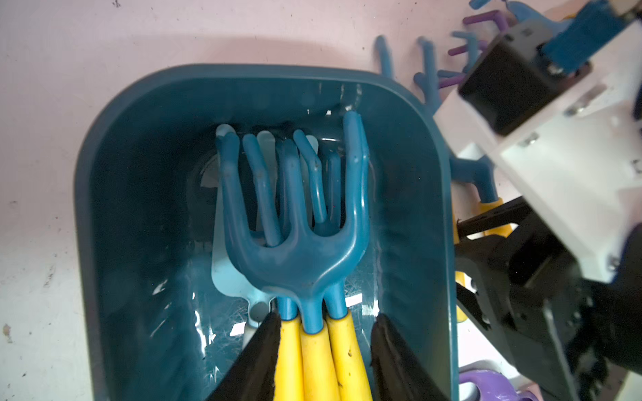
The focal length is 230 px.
The spot at 546,141 vs the spot at 80,18, which is nearer the lens?
Answer:
The spot at 546,141.
Check: the spot at 325,215 nearer than 70 millimetres to camera?
Answer:
No.
Tell me how far into the scene the spot at 186,298 sits, measured from the camera.
Answer:
151 millimetres.
What depth does the camera see the spot at 153,56 at?
Answer:
146 millimetres.
How far off is the spot at 454,95 from whoever took this picture?
Answer:
111 millimetres.
